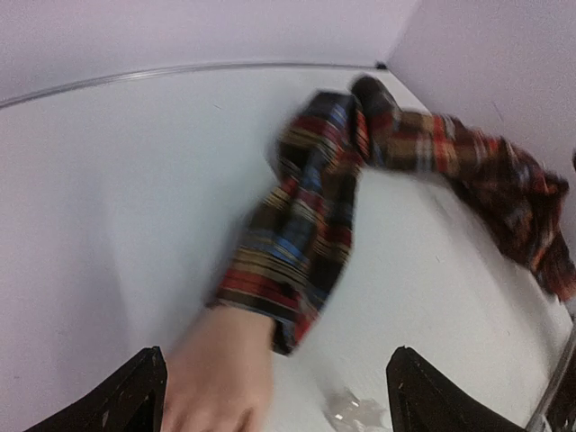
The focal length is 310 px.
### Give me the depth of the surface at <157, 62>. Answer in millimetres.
448 millimetres

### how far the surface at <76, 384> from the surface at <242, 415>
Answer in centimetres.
14 centimetres

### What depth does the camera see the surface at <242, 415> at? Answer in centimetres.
19 centimetres

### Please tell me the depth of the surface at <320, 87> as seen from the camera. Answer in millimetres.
519 millimetres

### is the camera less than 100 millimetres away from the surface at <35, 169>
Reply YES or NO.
NO

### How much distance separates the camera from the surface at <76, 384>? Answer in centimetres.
18 centimetres

